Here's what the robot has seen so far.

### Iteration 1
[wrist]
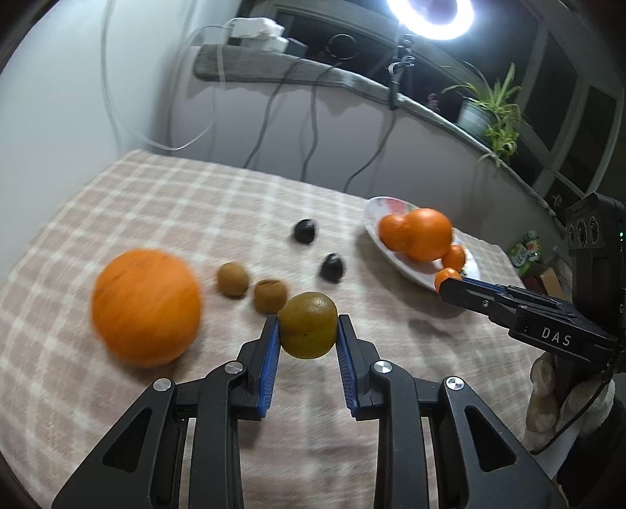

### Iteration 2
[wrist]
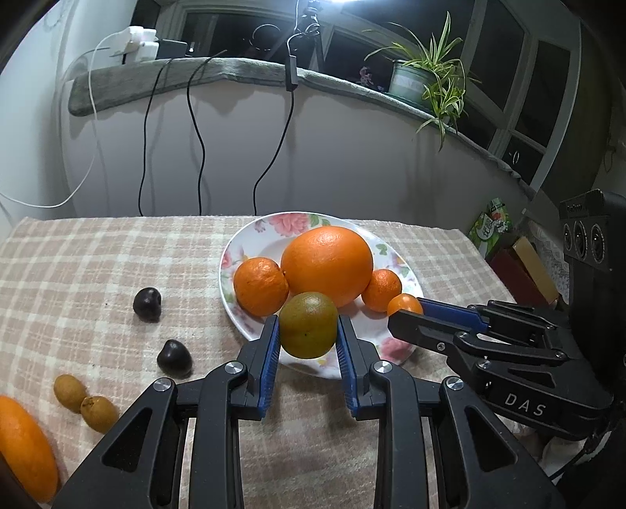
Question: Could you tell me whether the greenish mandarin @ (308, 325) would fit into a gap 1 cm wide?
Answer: No.

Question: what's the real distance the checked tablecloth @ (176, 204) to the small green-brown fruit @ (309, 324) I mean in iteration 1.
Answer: 21.3 cm.

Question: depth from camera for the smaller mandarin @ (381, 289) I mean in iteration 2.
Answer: 18.7 cm.

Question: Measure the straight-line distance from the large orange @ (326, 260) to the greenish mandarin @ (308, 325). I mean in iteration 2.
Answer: 6.5 cm.

